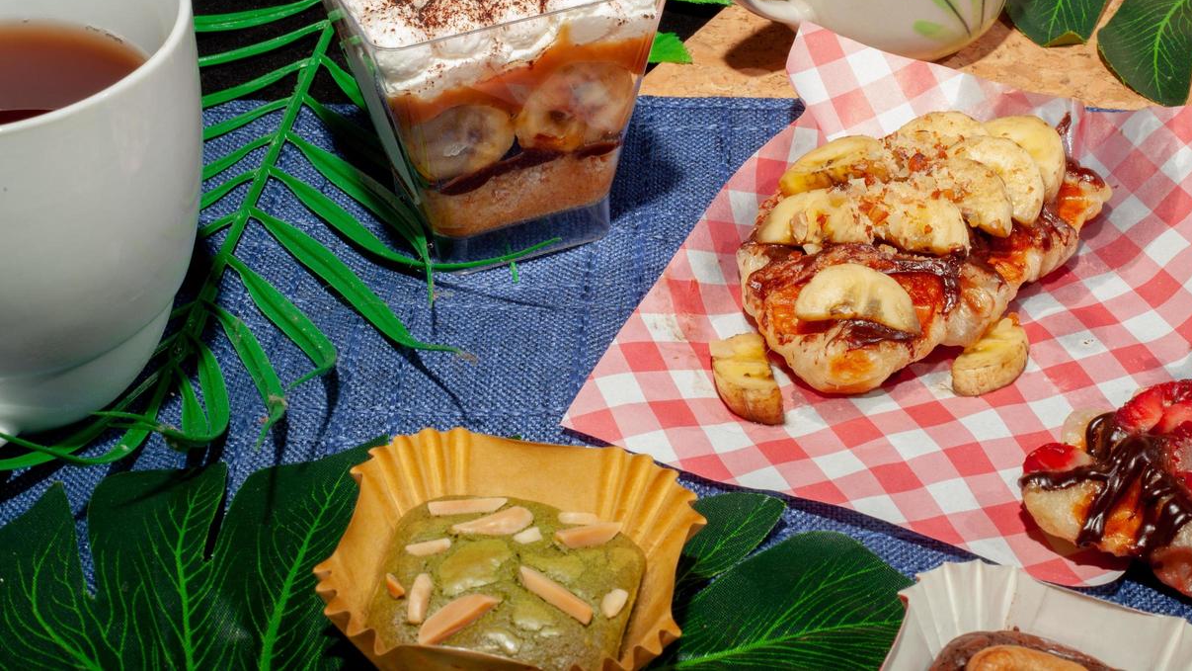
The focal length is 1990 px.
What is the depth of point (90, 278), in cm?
41.7
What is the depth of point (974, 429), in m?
0.479
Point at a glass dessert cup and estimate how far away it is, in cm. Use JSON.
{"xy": [507, 105], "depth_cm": 49.1}
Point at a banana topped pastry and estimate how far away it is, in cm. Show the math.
Pixel: (912, 249)
Opposite edges: (717, 368), (1089, 170)
Size in the image = √((1089 - 717)² + (368 - 170)²) = 421 px
Actual size ≈ 10.5 cm
Distance from the camera = focal length · actual size / size in the image = 1990 · 10.5 / 421 = 49.6 cm
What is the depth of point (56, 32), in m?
0.444
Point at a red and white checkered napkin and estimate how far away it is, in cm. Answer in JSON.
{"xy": [917, 408], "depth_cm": 48.6}
